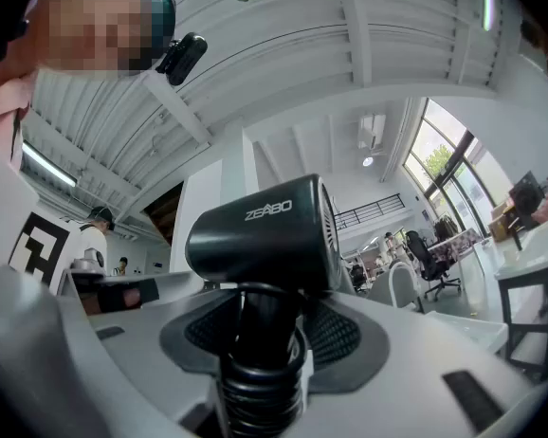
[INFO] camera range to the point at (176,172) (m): 1.57
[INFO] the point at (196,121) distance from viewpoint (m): 1.29
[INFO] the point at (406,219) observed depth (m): 4.82
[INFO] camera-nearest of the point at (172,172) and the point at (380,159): point at (172,172)
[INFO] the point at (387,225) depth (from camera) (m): 4.97
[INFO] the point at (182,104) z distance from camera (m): 1.09
